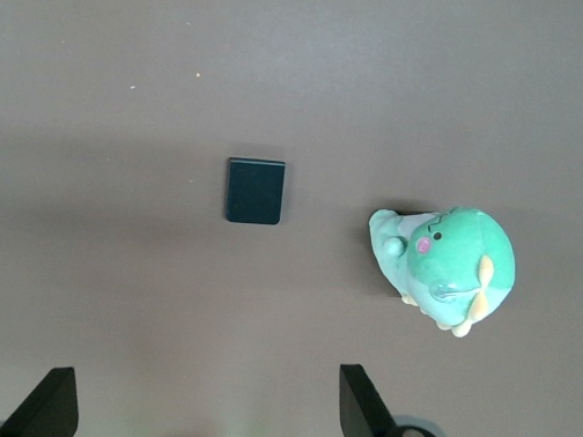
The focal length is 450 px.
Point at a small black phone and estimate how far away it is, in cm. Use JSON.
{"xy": [256, 190], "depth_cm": 58.1}
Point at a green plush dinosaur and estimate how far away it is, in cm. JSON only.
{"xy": [450, 260], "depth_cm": 43.6}
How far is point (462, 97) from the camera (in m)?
0.557
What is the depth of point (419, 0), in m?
0.527
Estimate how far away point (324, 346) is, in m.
0.650
